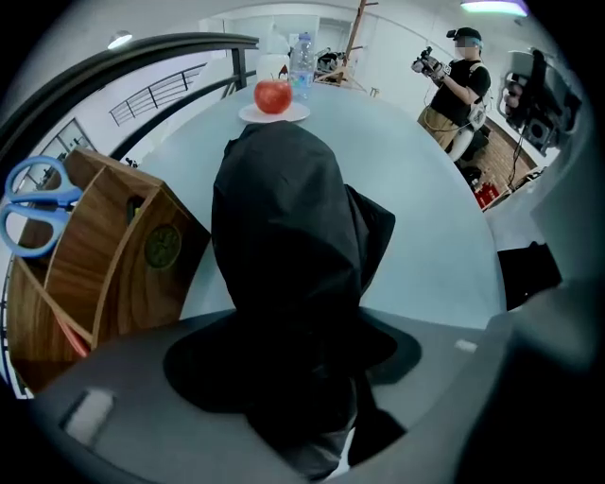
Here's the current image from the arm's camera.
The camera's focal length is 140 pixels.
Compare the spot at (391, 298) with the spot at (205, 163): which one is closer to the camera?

The spot at (391, 298).

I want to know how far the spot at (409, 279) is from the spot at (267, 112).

0.373 m.

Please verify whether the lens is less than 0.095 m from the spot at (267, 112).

No.

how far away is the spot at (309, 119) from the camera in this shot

0.251 m.

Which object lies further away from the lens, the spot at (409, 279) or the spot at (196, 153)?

The spot at (196, 153).

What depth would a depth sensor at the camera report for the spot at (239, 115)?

0.220 m.

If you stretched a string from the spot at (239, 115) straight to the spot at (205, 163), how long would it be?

0.147 m.

